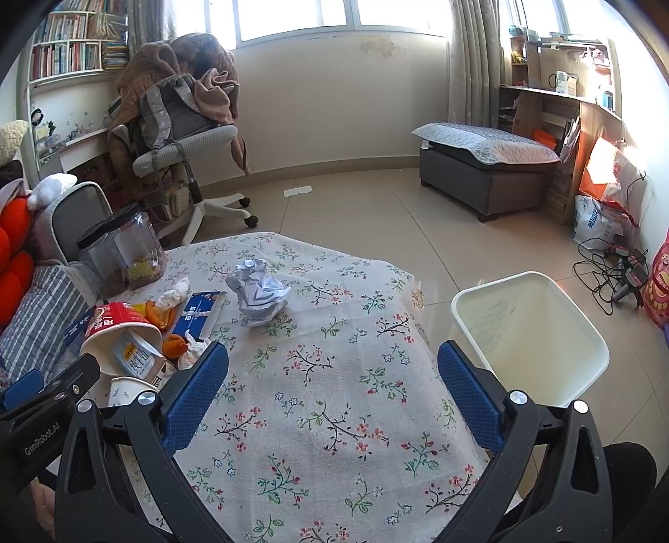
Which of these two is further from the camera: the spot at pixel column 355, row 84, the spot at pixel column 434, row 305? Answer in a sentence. Between the spot at pixel column 355, row 84 and the spot at pixel column 434, row 305, the one lying at greater depth is the spot at pixel column 355, row 84.
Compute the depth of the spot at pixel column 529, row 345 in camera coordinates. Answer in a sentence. In this image, the depth of the spot at pixel column 529, row 345 is roughly 15.1 inches.
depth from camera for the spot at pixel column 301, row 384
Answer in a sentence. The camera sees the spot at pixel column 301, row 384 at a depth of 10.0 inches.
